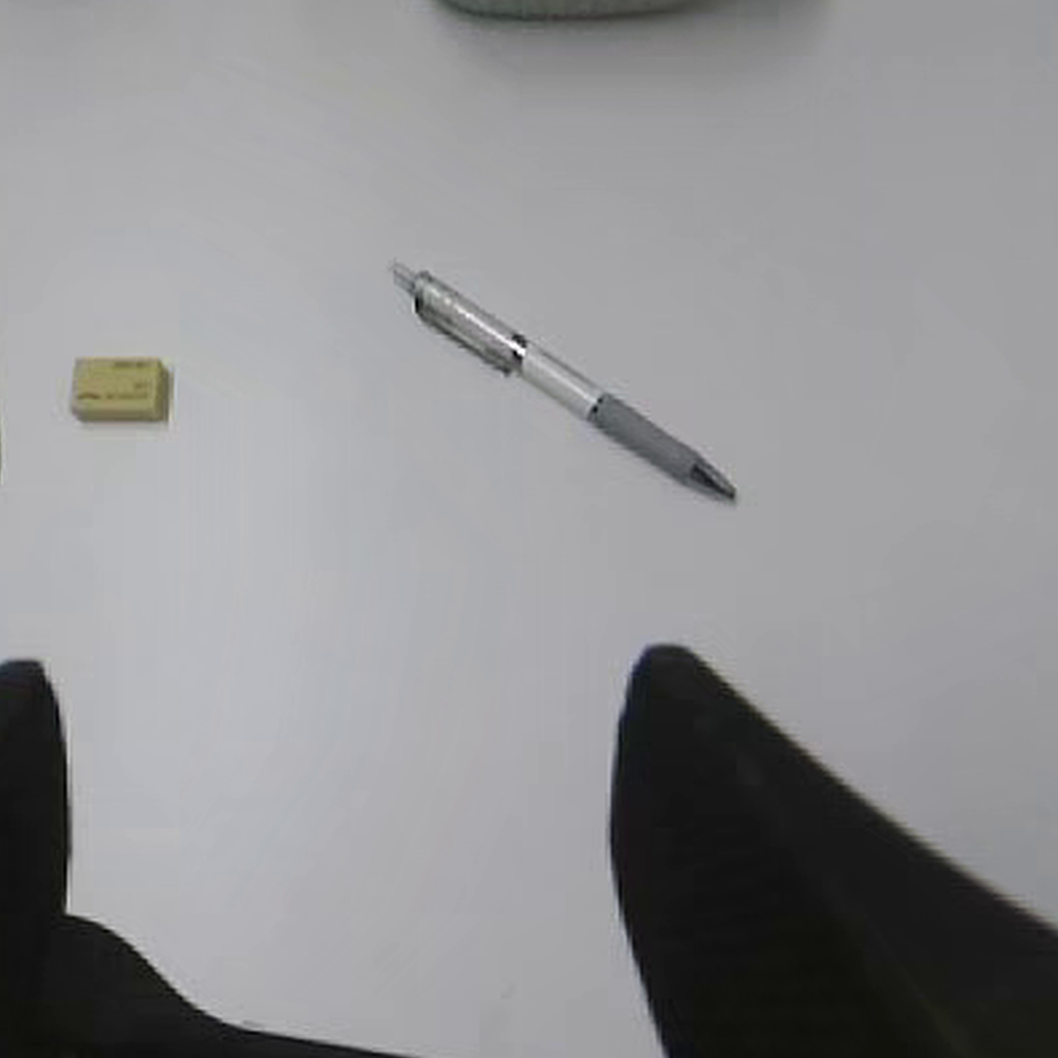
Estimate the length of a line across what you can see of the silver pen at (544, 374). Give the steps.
True size ≈ 14.4 cm
Edges: (395, 276), (733, 498)
Size in pixels = sqrt((733 - 395)^2 + (498 - 276)^2) = 404 px
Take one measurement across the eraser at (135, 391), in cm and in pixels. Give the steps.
True size ≈ 3.5 cm
Edges: (73, 391), (170, 391)
Size in pixels = 170 - 73 = 97 px
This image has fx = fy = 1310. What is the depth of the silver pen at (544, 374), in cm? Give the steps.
Depth = focal length * true size / size in pixels = 1310 * 14.4 / 404 = 46.7 cm
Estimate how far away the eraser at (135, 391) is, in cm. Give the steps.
Depth = focal length * true size / size in pixels = 1310 * 3.5 / 97 = 47.3 cm
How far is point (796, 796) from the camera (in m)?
0.091
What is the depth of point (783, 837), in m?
0.086
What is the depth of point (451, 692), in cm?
43.2
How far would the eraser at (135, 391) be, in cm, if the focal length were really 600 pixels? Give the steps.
Depth = focal length * true size / size in pixels = 600 * 3.5 / 97 = 21.6 cm
